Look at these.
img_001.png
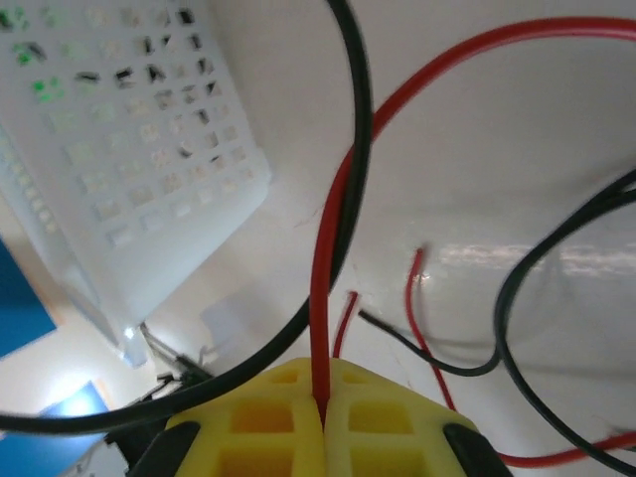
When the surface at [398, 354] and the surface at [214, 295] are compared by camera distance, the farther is the surface at [214, 295].
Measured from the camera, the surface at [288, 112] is 181 mm away.
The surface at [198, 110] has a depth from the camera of 171 mm.
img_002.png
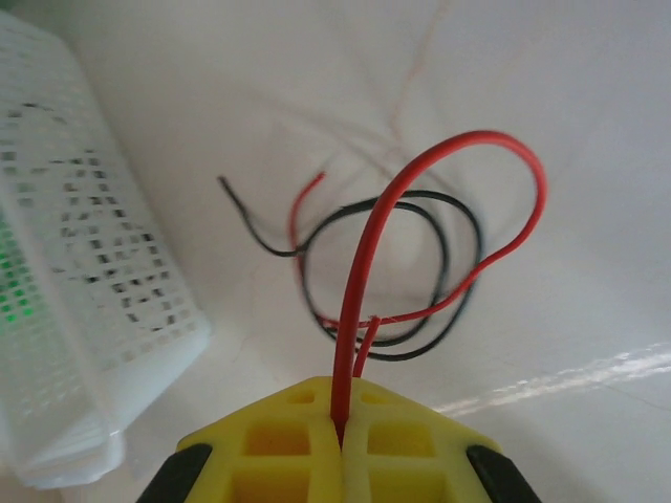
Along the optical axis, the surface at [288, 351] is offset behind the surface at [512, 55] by 117 mm.
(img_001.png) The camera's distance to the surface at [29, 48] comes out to 117 mm.
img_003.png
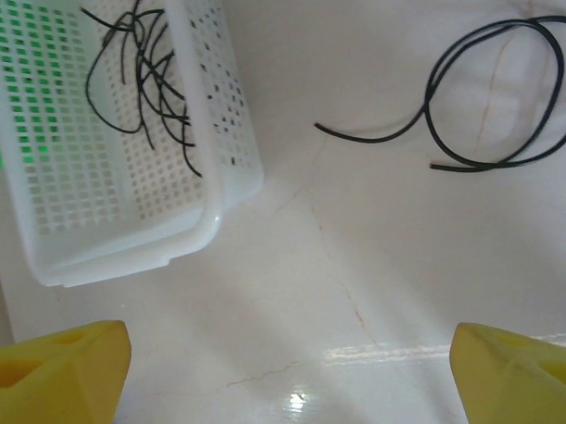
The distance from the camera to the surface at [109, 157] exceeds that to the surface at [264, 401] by 66 mm.
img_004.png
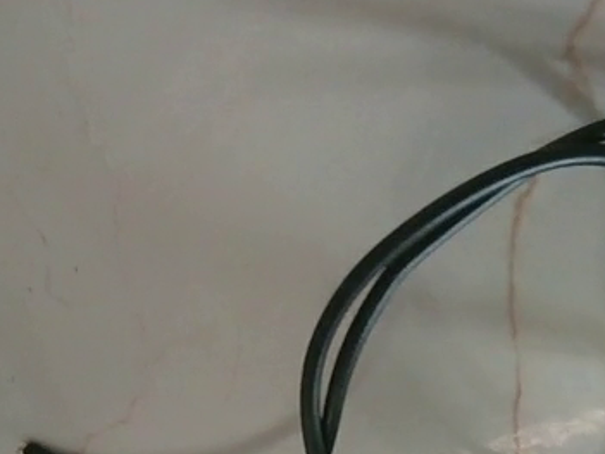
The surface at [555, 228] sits 110 mm from the camera.
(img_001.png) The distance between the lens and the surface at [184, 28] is 169 mm.
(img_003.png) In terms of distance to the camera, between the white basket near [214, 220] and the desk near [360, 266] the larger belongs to the desk.
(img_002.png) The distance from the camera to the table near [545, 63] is 154 mm.
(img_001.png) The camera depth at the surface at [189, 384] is 584 mm.
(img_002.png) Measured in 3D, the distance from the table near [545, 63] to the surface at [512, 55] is 13 mm.
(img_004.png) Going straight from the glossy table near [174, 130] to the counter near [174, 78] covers 9 mm.
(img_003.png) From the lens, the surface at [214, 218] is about 209 mm away.
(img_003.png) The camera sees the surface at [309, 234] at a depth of 296 mm.
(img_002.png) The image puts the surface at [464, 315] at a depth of 199 mm.
